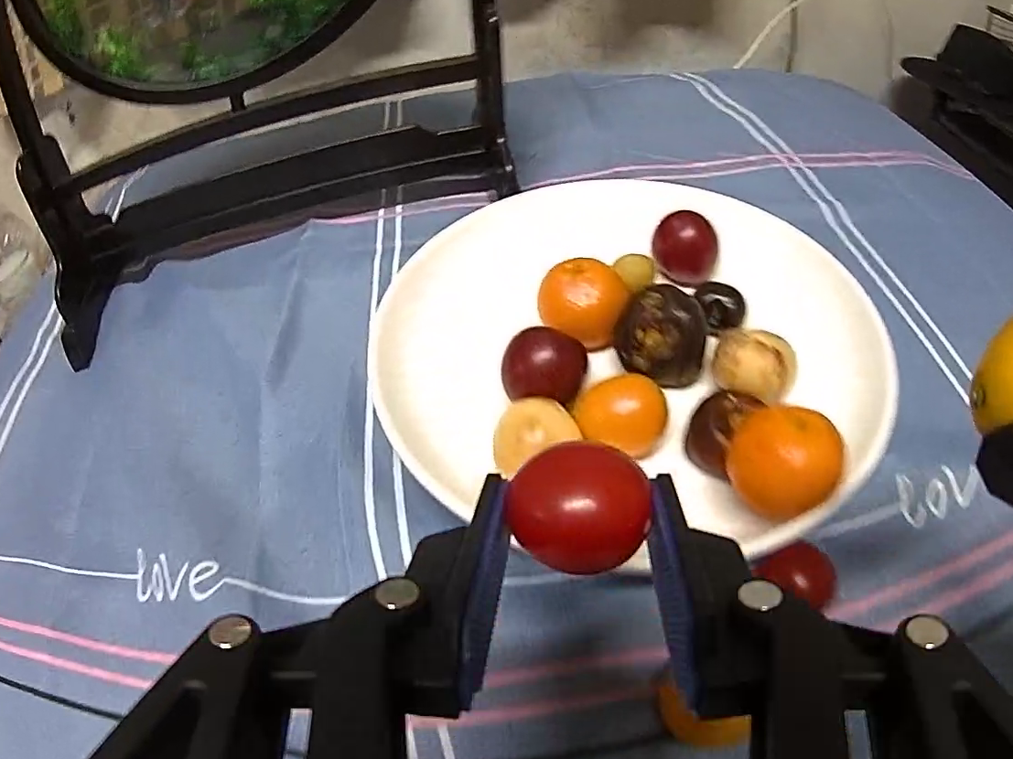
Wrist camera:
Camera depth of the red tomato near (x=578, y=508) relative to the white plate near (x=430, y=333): closer.
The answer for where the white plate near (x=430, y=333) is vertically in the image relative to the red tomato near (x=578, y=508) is up.
